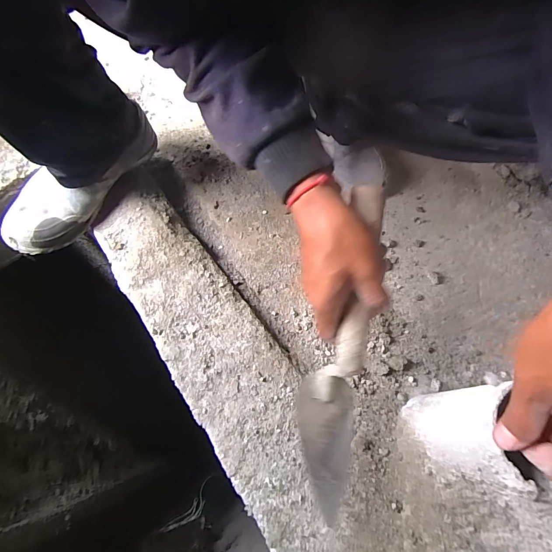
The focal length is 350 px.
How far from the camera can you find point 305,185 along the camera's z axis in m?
0.29

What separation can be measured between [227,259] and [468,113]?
35.6cm

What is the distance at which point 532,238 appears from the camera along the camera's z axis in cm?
56.8

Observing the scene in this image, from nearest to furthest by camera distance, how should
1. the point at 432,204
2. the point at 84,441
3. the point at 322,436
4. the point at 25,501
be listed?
the point at 322,436 → the point at 25,501 → the point at 432,204 → the point at 84,441

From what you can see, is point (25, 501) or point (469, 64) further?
point (25, 501)

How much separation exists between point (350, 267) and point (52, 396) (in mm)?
747

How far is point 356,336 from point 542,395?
144 millimetres

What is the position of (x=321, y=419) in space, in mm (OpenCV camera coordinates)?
(47, 149, 359)

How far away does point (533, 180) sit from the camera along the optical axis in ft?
1.94

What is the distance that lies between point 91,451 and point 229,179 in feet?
2.09

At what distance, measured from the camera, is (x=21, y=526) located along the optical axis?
42.1cm

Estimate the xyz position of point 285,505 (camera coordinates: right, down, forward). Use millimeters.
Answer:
(11, 247, 372)

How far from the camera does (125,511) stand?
2.278 feet

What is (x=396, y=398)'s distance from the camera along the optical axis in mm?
446

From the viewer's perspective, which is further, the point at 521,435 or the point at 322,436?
the point at 322,436

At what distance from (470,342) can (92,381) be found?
2.943ft

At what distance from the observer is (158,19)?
255 mm

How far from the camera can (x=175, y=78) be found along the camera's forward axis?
0.65 meters

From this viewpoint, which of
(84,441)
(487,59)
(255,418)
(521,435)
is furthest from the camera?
(84,441)

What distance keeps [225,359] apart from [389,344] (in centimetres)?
23.2

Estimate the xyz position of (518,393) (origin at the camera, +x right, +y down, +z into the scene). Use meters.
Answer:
(0.161, 0.078, 0.229)

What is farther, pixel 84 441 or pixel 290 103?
pixel 84 441

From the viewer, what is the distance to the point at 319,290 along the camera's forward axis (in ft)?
0.99
